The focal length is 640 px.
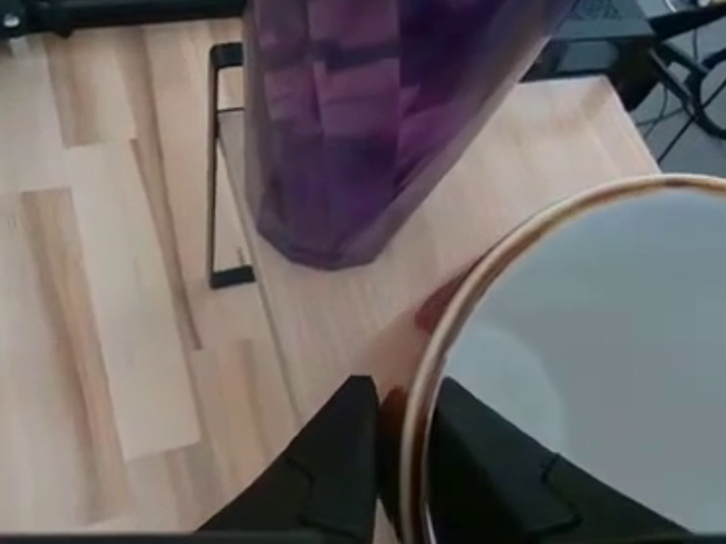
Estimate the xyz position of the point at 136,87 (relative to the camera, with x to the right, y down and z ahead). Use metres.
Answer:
(-0.157, -0.127, 0.437)

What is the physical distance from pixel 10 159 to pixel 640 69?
777mm

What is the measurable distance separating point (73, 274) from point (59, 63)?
0.163 metres

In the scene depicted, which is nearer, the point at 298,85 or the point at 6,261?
the point at 298,85

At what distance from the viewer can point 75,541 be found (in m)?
0.035

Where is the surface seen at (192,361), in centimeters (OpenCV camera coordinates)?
(-9.7, 5.1, 35.9)

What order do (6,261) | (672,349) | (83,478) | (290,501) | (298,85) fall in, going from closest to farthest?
(290,501)
(672,349)
(298,85)
(83,478)
(6,261)

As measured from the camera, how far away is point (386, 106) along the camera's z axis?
159 mm

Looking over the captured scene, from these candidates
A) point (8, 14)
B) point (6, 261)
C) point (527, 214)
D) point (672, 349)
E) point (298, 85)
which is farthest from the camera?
point (8, 14)

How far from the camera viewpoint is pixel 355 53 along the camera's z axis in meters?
0.145

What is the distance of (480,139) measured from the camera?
0.938 ft

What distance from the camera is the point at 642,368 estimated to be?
0.444ft

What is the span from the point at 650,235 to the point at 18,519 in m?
0.313

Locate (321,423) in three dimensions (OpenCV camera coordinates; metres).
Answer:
(-0.005, 0.020, 0.083)

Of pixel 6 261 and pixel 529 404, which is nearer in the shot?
pixel 529 404

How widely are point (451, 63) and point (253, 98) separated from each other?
0.069 metres

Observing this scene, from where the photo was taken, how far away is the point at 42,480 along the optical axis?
311mm

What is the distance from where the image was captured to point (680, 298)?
12.7 cm

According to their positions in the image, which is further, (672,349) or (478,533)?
(672,349)

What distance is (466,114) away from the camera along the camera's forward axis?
16.7 centimetres

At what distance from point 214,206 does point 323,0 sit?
28.2 centimetres

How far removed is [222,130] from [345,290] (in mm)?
91

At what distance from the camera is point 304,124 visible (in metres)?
0.173
